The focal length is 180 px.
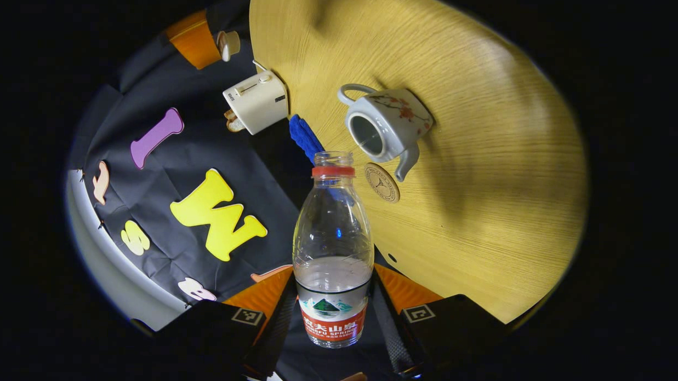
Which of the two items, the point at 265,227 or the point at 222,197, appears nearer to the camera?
the point at 222,197

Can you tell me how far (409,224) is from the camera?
36.3 cm

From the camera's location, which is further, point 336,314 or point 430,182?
point 430,182

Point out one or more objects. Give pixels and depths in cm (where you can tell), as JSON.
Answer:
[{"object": "coaster", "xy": [382, 183], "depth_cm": 35.0}, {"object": "teapot", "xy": [387, 128]}, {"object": "water bottle", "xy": [332, 253]}]

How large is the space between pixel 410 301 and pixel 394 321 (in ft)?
0.069

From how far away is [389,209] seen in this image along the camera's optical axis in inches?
16.30

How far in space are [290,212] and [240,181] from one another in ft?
0.741

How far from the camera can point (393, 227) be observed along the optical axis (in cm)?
47.2

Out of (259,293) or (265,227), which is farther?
(265,227)

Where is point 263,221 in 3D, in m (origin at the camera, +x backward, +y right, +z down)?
(-0.598, -0.281, 0.129)

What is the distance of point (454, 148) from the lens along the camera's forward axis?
0.149 metres

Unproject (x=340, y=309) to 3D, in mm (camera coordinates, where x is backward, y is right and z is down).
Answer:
(-83, 2, 81)

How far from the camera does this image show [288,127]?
22.34 inches

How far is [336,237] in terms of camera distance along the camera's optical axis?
0.304 feet

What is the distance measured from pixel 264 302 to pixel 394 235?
0.487m

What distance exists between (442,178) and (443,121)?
0.085 meters

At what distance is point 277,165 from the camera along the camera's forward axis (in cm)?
57.5

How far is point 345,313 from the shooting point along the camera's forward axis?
0.275 ft
